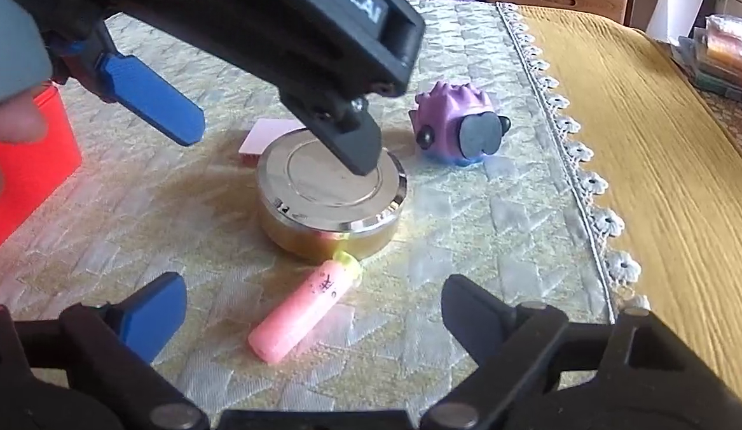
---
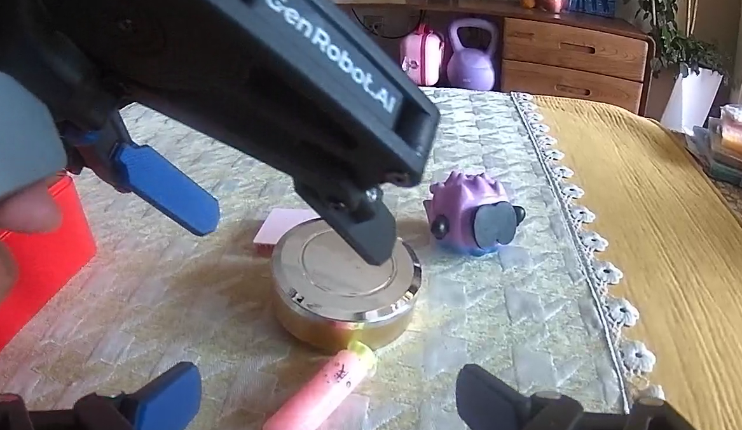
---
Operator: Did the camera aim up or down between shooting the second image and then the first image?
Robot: down
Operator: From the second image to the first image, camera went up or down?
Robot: down
